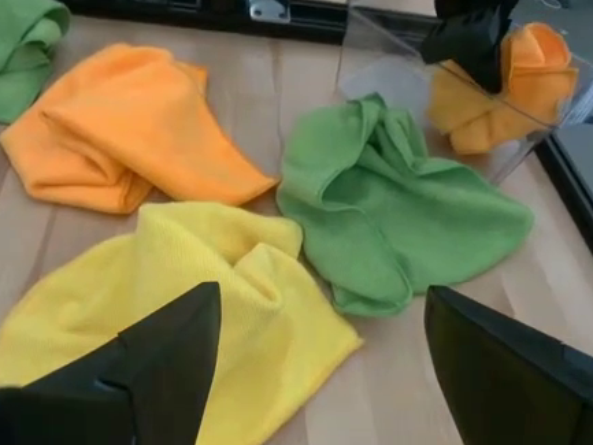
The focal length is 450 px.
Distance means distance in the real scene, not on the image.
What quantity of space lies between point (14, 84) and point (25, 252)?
18.4cm

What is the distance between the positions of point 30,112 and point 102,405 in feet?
1.327

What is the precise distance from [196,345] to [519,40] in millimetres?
420

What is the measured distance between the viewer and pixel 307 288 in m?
0.331

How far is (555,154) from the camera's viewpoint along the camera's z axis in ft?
1.591

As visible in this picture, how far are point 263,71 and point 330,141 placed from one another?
0.175 metres

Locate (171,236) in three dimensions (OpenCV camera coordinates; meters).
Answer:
(-0.072, 0.008, 0.256)

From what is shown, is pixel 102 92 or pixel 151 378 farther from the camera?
pixel 102 92

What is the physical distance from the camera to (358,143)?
376mm

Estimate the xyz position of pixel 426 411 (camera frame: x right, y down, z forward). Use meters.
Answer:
(0.090, 0.131, 0.308)

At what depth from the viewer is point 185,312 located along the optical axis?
0.274 ft

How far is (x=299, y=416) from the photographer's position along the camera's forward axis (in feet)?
0.951

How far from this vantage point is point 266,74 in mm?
506

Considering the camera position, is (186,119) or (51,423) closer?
(51,423)

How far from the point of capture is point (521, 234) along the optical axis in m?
0.400

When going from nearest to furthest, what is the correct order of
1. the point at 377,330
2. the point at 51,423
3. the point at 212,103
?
the point at 51,423 → the point at 377,330 → the point at 212,103

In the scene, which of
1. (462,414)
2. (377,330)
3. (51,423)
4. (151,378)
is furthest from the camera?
(377,330)

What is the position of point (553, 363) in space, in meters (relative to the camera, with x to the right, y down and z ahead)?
(0.039, 0.022, 0.068)

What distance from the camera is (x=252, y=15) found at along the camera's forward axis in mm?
534

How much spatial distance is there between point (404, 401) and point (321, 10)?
48.4 cm

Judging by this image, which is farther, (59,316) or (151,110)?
(151,110)

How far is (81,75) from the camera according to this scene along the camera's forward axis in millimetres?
406

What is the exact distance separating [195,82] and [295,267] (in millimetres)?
232
